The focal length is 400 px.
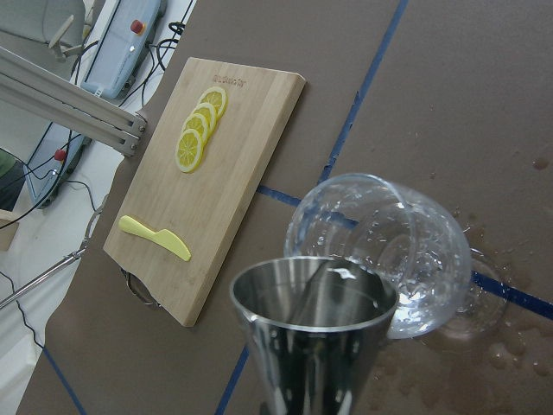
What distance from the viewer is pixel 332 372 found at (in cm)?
16.1

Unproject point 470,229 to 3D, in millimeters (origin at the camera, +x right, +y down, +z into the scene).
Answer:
(158, 16, 328)

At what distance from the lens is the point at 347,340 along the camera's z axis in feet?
0.520

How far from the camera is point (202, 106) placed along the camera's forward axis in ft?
1.800

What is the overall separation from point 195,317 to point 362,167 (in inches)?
10.36

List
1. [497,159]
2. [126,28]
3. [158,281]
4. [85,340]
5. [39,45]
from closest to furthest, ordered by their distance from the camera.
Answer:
[497,159], [158,281], [85,340], [126,28], [39,45]

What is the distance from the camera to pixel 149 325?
0.538 m

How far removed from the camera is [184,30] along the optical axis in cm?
68.3

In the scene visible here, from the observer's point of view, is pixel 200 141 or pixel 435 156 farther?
pixel 200 141

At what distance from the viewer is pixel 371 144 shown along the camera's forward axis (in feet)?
1.326

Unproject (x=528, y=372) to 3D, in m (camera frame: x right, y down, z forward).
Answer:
(0.176, 0.114, 0.280)

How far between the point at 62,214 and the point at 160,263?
61.2 cm

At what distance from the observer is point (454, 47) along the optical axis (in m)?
0.378

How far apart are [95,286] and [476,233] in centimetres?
56.1

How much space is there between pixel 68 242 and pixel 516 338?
0.936m

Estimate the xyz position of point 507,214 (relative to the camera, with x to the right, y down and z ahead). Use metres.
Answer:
(0.180, 0.004, 0.314)

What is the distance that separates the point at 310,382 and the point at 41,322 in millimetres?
969

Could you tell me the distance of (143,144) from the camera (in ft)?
2.138

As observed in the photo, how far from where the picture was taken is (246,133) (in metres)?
0.496

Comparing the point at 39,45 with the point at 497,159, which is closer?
the point at 497,159

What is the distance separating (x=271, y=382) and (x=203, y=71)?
511 millimetres

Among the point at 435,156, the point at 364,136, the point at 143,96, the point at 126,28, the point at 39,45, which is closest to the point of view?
the point at 435,156

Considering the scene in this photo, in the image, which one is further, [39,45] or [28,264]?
[39,45]
